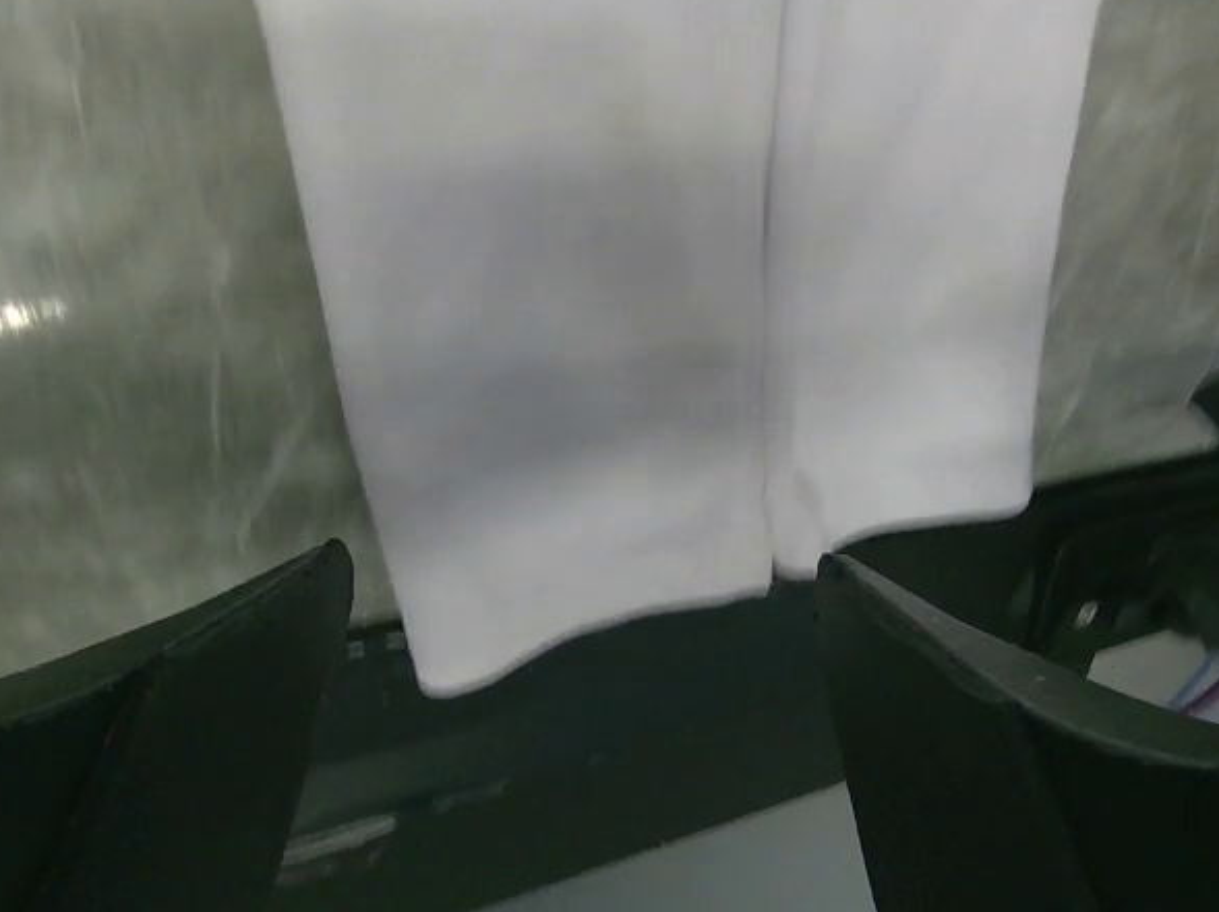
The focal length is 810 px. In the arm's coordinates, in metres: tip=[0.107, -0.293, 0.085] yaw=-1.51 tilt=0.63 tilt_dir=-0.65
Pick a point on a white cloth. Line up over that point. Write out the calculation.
White cloth: at (636, 385)
Spot straight below the gripper: (467, 431)
Gap right in the image ≈ 0.048 m
Gap up in the image ≈ 0.007 m
Image right, in the arm's axes = (cos(yaw), sin(yaw)) = (cos(-1.51), sin(-1.51)) = (0.061, -0.998)
Image up, in the arm's axes = (-sin(yaw), cos(yaw)) = (0.998, 0.061)
Move = gap right × image right + gap up × image up = 0.048 × (0.061, -0.998) + 0.007 × (0.998, 0.061) = (0.010, -0.047) m
Target = tip + move = (0.107, -0.293) + (0.010, -0.047) = (0.117, -0.340) m
Distance to move = √(0.010² + (-0.047)²) = 0.048 m
Lined up to begin with (within 0.02 m)? 0.048 ≥ 0.02, so no
